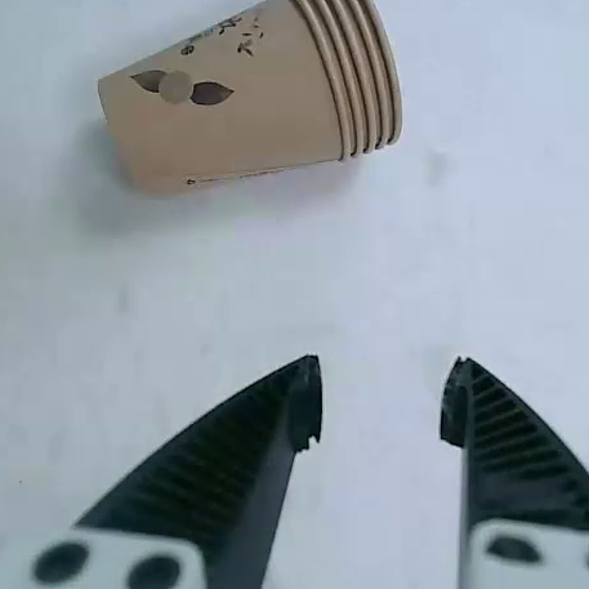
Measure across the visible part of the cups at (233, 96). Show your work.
Physical size ~ 10.8 cm
Edges: (111, 134), (391, 49)
Apparent size = sqrt((391 - 111)**2 + (134 - 49)**2) = 293 px
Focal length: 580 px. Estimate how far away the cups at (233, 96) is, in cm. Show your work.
Distance from the camera = focal length * physical size / apparent size = 580 * 10.8 / 293 = 21.4 cm
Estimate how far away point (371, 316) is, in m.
0.280
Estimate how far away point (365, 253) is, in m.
0.282
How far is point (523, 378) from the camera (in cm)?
29.0
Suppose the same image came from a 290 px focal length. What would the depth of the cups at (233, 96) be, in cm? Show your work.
Distance from the camera = focal length * physical size / apparent size = 290 * 10.8 / 293 = 10.7 cm
